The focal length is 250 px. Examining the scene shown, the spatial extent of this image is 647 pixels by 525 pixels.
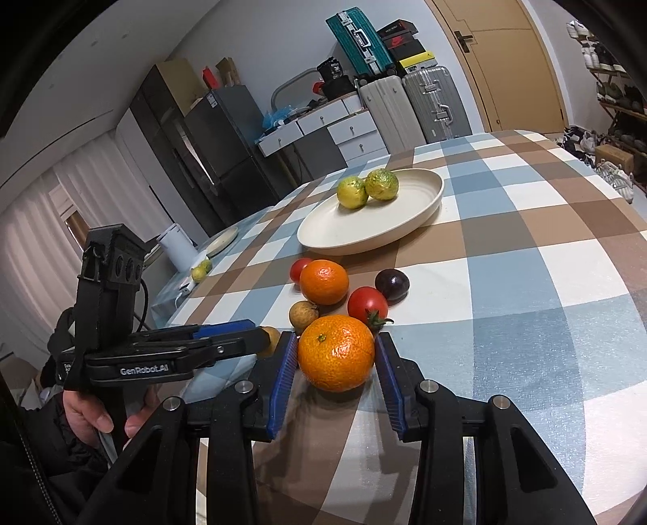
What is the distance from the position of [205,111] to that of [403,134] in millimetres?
2327

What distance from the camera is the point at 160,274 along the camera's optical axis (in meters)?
1.319

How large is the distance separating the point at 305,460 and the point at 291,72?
3.443 meters

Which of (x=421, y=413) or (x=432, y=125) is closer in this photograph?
(x=421, y=413)

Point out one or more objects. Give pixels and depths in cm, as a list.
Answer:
- white kettle (178, 253): 123.8 cm

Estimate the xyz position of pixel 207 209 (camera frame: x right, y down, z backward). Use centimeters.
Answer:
(-196.4, -106.3, -334.9)

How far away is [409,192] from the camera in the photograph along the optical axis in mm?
381

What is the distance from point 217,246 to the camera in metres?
1.118

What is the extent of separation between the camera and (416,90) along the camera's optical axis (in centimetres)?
153.1

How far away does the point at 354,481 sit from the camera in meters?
0.111

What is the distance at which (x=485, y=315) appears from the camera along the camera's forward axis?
0.164 metres

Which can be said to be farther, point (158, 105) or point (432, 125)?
point (158, 105)

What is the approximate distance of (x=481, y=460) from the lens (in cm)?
5.0

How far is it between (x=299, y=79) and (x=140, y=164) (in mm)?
2931

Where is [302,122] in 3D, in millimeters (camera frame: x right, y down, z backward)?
(-326, -1532, -2074)

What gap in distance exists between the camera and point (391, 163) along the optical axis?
1.926 ft

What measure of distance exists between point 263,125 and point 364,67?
158.0 centimetres

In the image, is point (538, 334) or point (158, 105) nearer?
point (538, 334)
